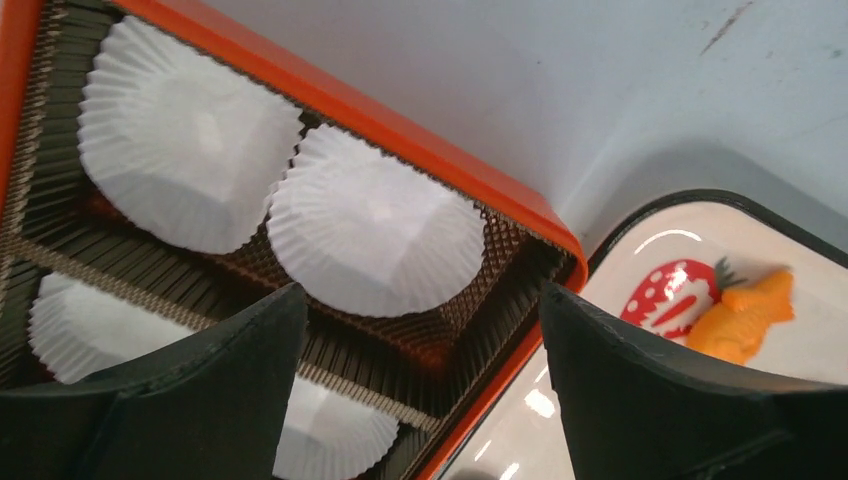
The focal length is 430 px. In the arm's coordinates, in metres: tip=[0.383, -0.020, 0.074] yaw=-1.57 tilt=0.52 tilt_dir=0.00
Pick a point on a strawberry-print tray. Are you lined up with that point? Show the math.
Strawberry-print tray: at (705, 242)
Going straight down, the gripper lands at: (422, 232)
Offset right in the picture ~ 0.134 m
Offset up in the picture ~ -0.004 m
Picture right, in the arm's axes = (cos(yaw), sin(yaw)) = (cos(-1.57), sin(-1.57)) = (0.001, -1.000)
Picture up, in the arm's axes = (-sin(yaw), cos(yaw)) = (1.000, 0.001)
Move = offset right * picture right + offset up * picture up = 0.134 * (0.001, -1.000) + (-0.004) * (1.000, 0.001) = (-0.004, -0.134) m
Goal = tip + move = (0.383, -0.020) + (-0.004, -0.134) = (0.379, -0.154) m
Length of the move = sqrt((-0.004)**2 + (-0.134)**2) = 0.134 m
Lined up (within 0.02 m)? 0.134 >= 0.02, so no
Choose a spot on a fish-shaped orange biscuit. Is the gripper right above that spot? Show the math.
Fish-shaped orange biscuit: at (728, 330)
Going straight down, the gripper lands at: (422, 232)
Offset right in the picture ~ 0.147 m
Offset up in the picture ~ -0.045 m
Picture right, in the arm's axes = (cos(yaw), sin(yaw)) = (cos(-1.57), sin(-1.57)) = (0.001, -1.000)
Picture up, in the arm's axes = (-sin(yaw), cos(yaw)) = (1.000, 0.001)
Move = offset right * picture right + offset up * picture up = 0.147 * (0.001, -1.000) + (-0.045) * (1.000, 0.001) = (-0.045, -0.147) m
Goal = tip + move = (0.383, -0.020) + (-0.045, -0.147) = (0.338, -0.167) m
Length of the move = sqrt((-0.045)**2 + (-0.147)**2) = 0.154 m
Lined up (within 0.02 m)? 0.154 >= 0.02, so no
